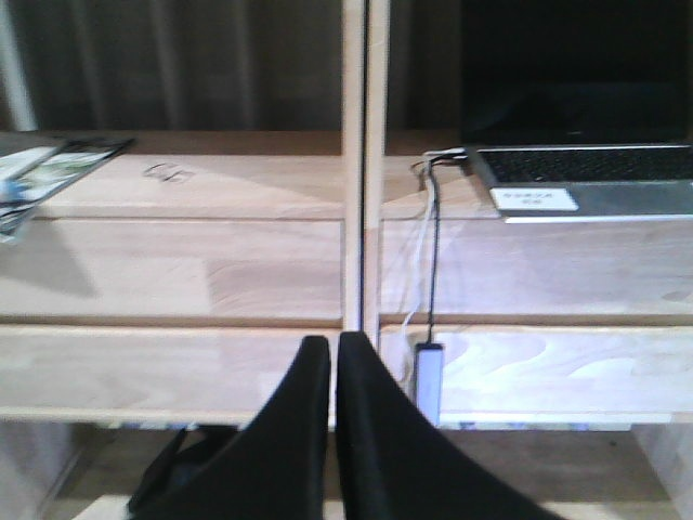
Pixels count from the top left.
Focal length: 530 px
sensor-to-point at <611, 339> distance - 0.669 m
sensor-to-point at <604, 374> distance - 0.692 m
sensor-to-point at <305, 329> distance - 0.688 m
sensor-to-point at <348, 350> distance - 0.108 m
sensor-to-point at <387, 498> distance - 0.061 m
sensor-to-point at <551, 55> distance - 0.737 m
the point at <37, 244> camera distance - 0.649 m
